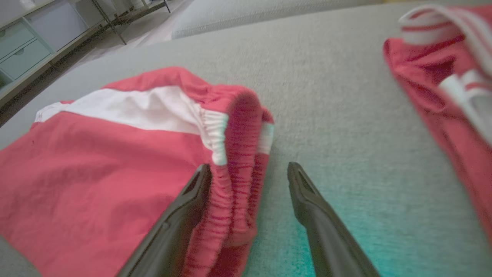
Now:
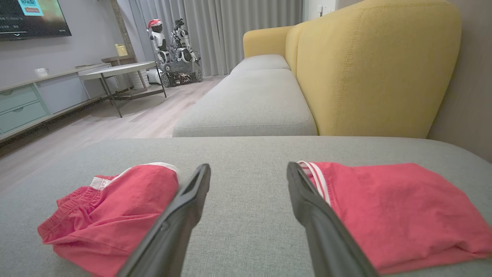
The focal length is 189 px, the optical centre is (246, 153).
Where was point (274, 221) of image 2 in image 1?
[355, 153]
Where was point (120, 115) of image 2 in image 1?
[124, 42]
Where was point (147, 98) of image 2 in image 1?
[149, 16]
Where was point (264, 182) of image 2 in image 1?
[319, 76]
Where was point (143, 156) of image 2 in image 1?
[121, 67]
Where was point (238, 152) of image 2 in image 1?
[262, 37]
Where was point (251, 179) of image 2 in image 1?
[291, 75]
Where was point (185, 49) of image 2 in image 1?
out of view
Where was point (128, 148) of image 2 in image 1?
[105, 62]
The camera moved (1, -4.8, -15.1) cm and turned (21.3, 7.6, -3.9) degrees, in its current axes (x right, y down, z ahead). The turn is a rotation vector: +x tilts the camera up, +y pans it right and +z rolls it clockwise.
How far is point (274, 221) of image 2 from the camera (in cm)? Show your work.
Match in image 1: (355, 153)
Lens distortion: small
Corrected for the turn = (355, 153) rotated by (-21.3, -7.6, 3.9) degrees = (328, 231)
Parallax in x = 328 - 274 = 54 px
Pixels from centre = 328 - 246 = 82 px
Depth = (focal length * move right - pixels from centre * move ahead) / parallax = (189 * 1 - 82 * (-15.1)) / 54 = (189 - (-1238.2)) / 54 = 1427.2 / 54 = 26.4 cm
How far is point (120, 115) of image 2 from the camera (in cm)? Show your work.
Match in image 1: (124, 42)
Lens distortion: small
Corrected for the turn = (124, 42) rotated by (-21.3, -7.6, 3.9) degrees = (112, 109)
Parallax in x = 112 - 120 = -8 px, too small to triangulate
Estimated depth: about 198.5 cm
